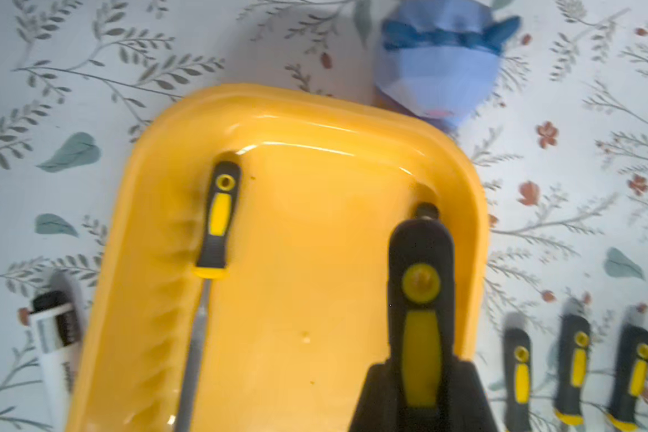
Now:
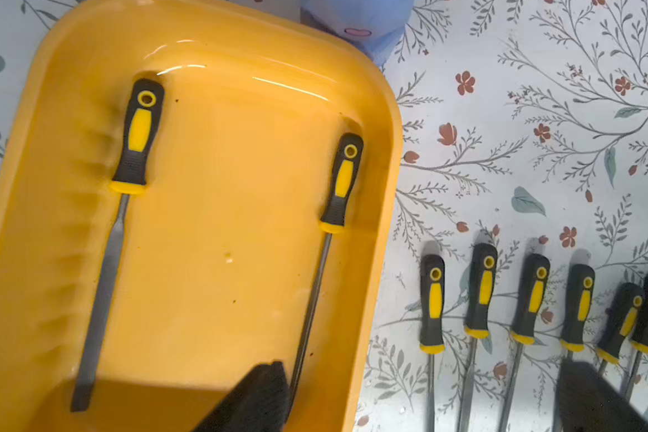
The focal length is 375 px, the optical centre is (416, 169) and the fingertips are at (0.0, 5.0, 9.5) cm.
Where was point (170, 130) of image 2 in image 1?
[247, 209]
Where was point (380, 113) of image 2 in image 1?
[458, 184]
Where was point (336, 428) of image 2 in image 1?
out of view
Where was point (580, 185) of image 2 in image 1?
out of view
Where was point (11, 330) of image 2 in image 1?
[113, 419]
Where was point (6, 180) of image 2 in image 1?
[107, 277]
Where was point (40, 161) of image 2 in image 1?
[135, 257]
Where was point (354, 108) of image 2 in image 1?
[428, 175]
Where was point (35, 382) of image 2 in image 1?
out of view
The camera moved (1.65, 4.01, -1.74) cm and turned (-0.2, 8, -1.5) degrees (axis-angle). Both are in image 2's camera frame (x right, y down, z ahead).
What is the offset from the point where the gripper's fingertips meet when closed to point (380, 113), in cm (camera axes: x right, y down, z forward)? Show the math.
Match in image 1: (458, 184)
Lens distortion: small
With the camera's turn undone = (458, 184) rotated by (0.2, -8, 1.5) degrees = (405, 183)
Disparity in y = 183 - 113 = 70 px
Pixels from centre = 183 - 169 = 14 px
Depth = (focal length * move down - pixels from centre * move ahead) / disparity = (375 * 4.01 - 14 * (-1.74)) / 70 = (1503.75 - (-24.36)) / 70 = 1528.11 / 70 = 21.8 cm
Right of the camera: about -2.1 cm
Down from the camera: about -3.0 cm
Offset = (right, down, depth) - fingertips = (-2.1, -3.0, 21.8) - (0.0, 5.0, 9.5) = (-2.1, -8.0, 12.3) cm
Between the fingers? no
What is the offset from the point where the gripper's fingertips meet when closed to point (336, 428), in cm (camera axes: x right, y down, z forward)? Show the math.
Match in image 1: out of view, so can't triangulate
Depth: about 19.7 cm
Right of the camera: about -4.2 cm
Down from the camera: about 12.7 cm
Offset = (right, down, depth) - fingertips = (-4.2, 12.7, 19.7) - (0.0, 5.0, 9.5) = (-4.2, 7.7, 10.2) cm
Between the fingers? no
